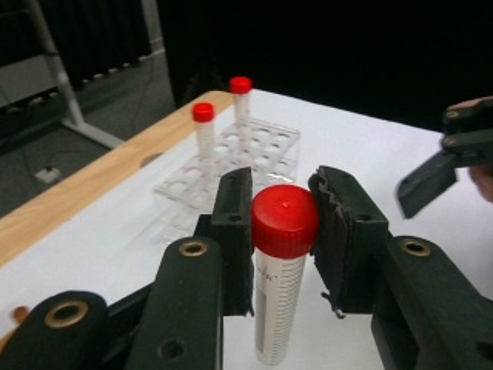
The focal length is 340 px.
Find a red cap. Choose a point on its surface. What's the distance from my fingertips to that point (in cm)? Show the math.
Where the fingertips would meet: at (281, 207), depth ~ 11.4 cm
Red cap: at (285, 216), depth ~ 8.2 cm
Forward = object depth - fingertip depth = 8.2 - 11.4 = -3.2 cm
Right of the fingertips ~ -0.2 cm
Down from the fingertips ~ 0.0 cm
Distance = sqrt(forward**2 + right**2 + down**2) = sqrt((-3.2)**2 + (-0.2)**2 + 0.0**2) = 3.2 cm
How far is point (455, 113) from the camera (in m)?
0.22
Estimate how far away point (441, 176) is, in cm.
19.5
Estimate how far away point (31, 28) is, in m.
1.73
